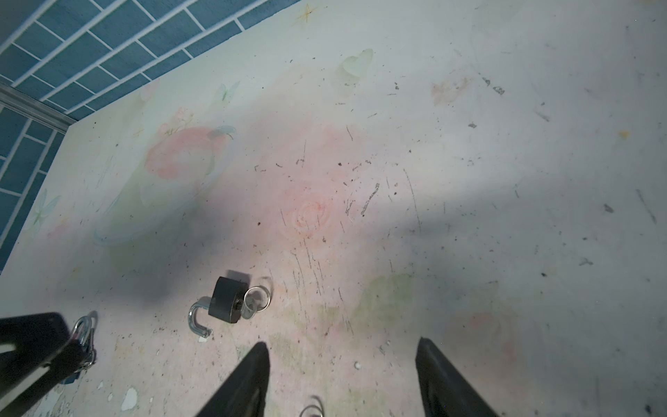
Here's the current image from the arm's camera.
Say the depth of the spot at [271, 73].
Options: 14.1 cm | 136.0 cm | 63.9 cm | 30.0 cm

30.0 cm

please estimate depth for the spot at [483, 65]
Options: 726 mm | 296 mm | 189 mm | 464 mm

189 mm

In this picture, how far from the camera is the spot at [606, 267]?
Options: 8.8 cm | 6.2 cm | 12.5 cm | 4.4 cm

12.5 cm

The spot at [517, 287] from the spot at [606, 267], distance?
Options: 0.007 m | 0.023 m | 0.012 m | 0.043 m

0.043 m

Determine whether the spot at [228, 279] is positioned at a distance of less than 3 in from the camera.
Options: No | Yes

No

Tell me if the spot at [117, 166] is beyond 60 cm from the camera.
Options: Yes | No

No

